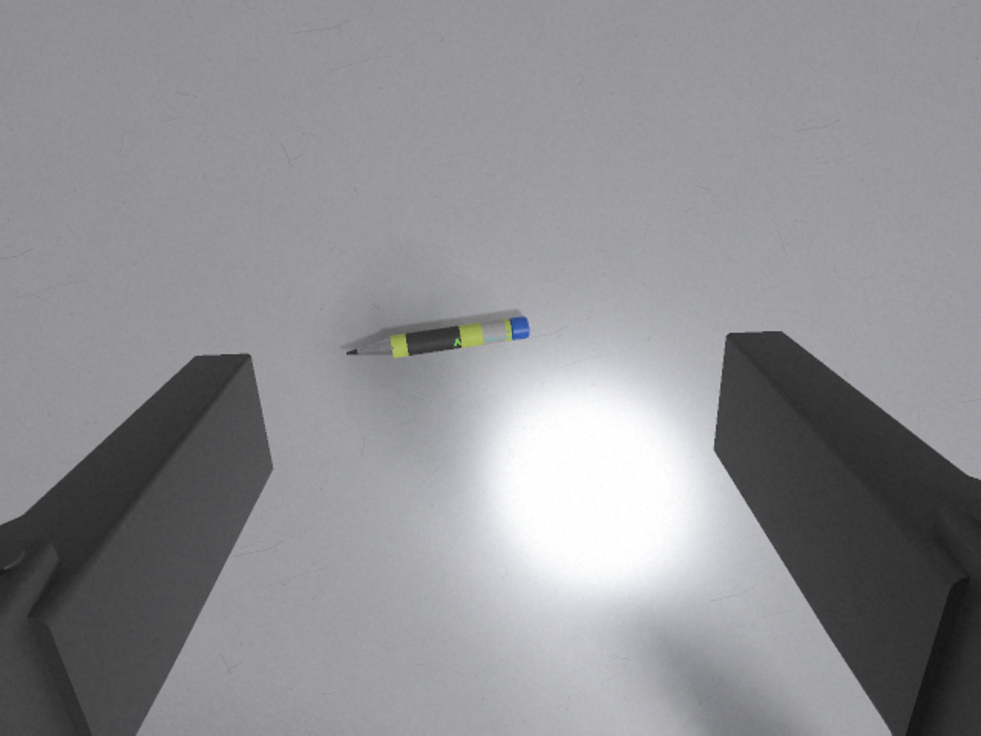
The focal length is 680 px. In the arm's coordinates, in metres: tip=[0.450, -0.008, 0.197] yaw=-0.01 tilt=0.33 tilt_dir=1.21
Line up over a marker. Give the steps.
Marker: at (448, 338)
Spot straight below the gripper: (430, 330)
Offset right in the image: about 0.009 m
Offset up in the image: about -0.004 m
Image right, in the arm's axes = (cos(yaw), sin(yaw)) = (cos(-0.01), sin(-0.01)) = (1.000, -0.010)
Image up, in the arm's axes = (-sin(yaw), cos(yaw)) = (0.010, 1.000)
Move = offset right * image right + offset up * image up = 0.009 * (1.000, -0.010) + (-0.004) * (0.010, 1.000) = (0.009, -0.004) m
Target = tip + move = (0.450, -0.008) + (0.009, -0.004) = (0.459, -0.012) m
Distance to move = sqrt(0.009^2 + (-0.004)^2) = 0.010 m
Lined up before moving (within 0.02 m)? 0.010 < 0.02, so yes
